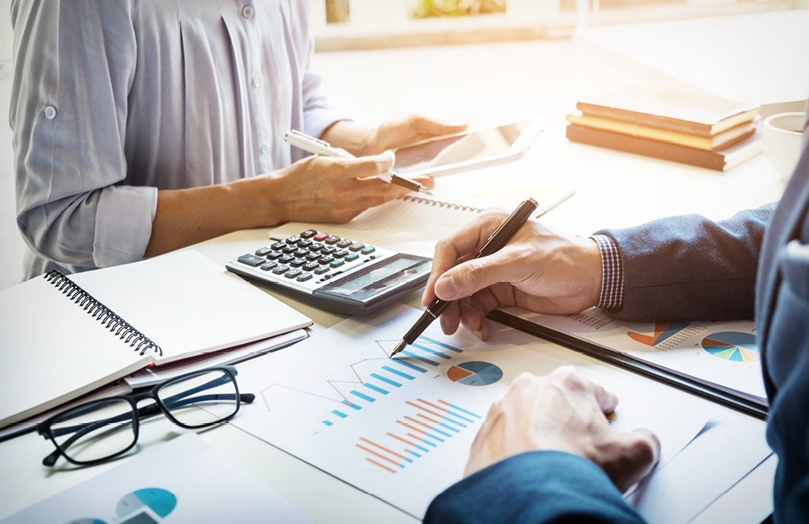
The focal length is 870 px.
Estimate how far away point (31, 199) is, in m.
0.741
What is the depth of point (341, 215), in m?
0.768
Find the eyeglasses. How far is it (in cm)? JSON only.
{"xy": [124, 414], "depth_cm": 49.6}
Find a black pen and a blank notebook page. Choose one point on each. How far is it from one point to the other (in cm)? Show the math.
Black pen: pixel (485, 252), depth: about 59.4 cm
Blank notebook page: pixel (190, 303), depth: about 60.9 cm
Offset across the image: about 20.7 cm
Depth offset = 60.9 - 59.4 = 1.5 cm
Distance = sqrt(offset across the image^2 + depth offset^2) = sqrt(20.7^2 + 1.5^2) = 20.8 cm
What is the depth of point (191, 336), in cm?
56.3
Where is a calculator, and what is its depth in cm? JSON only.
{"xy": [334, 271], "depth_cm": 63.4}
